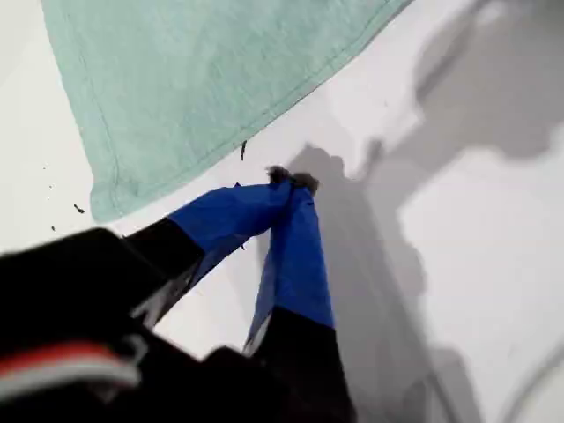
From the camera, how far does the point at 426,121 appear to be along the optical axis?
16.0cm

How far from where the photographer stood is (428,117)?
0.523 ft

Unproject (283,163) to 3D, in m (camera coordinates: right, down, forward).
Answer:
(0.002, -0.022, 0.196)

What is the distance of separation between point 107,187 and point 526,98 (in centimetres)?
22.0

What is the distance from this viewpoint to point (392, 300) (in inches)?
6.95

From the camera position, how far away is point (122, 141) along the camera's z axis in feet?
0.82

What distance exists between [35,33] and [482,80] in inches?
10.70

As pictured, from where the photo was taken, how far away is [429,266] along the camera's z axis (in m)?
0.17

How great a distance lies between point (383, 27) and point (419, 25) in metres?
0.01

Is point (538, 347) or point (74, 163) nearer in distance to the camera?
point (538, 347)

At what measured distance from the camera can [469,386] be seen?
16.4cm

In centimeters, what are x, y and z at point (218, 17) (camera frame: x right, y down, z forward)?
(-2.9, -9.1, 20.4)

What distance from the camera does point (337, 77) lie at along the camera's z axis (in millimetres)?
177

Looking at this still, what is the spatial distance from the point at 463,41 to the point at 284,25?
0.07 m

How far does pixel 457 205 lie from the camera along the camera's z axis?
6.22 inches

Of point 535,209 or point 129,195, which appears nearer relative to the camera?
point 535,209

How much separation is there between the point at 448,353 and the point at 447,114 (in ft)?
0.30

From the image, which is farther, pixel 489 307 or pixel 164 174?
pixel 164 174

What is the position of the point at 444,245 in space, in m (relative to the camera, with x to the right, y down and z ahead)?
(0.062, 0.013, 0.162)

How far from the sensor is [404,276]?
0.17m

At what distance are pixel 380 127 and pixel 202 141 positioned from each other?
3.65 inches
